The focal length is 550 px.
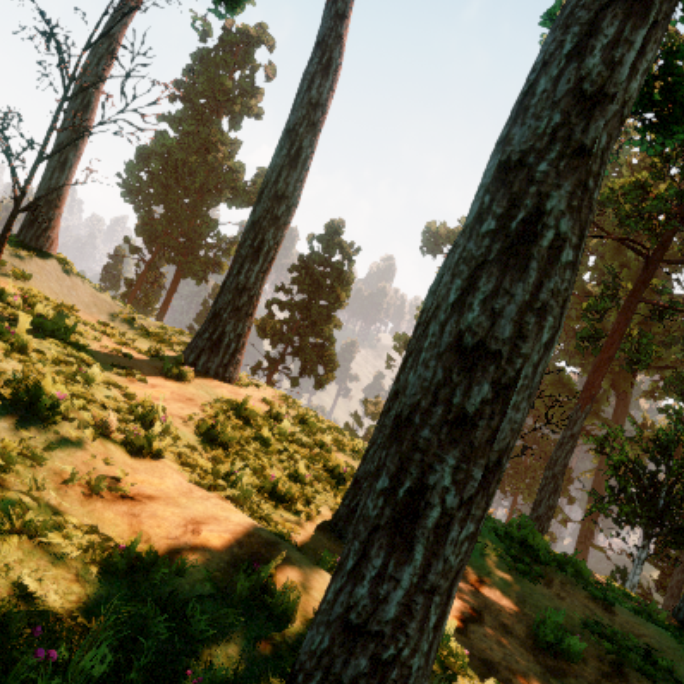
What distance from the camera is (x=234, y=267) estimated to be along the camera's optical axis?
13.5 m

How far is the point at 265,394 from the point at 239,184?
40621 mm

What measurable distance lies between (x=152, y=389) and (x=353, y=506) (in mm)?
4598

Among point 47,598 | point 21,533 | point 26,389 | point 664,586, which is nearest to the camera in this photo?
point 47,598

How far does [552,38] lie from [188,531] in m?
4.52

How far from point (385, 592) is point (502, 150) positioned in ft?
7.60

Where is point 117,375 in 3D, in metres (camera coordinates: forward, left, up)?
(9.97, 4.22, -0.62)

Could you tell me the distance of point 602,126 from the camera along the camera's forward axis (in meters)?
2.82

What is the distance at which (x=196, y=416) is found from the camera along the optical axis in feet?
32.6

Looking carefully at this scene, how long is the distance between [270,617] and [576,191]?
140 inches

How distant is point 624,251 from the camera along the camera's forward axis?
59002 millimetres

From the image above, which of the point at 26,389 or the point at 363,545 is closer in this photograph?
the point at 363,545

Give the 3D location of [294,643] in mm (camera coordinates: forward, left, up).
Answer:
(4128, 366, -2215)

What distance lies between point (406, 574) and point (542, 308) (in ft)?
4.64

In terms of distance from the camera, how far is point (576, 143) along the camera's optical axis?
9.18 feet

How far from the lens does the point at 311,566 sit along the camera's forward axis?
5.32 metres

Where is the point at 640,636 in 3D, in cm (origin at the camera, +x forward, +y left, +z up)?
(987, -491, -489)

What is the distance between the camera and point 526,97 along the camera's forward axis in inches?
117

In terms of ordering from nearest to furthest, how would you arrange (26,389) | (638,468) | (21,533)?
(21,533) < (26,389) < (638,468)

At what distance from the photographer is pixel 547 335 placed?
2.74 metres

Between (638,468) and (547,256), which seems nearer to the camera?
(547,256)

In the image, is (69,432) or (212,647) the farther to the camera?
(69,432)

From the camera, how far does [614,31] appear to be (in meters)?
2.79
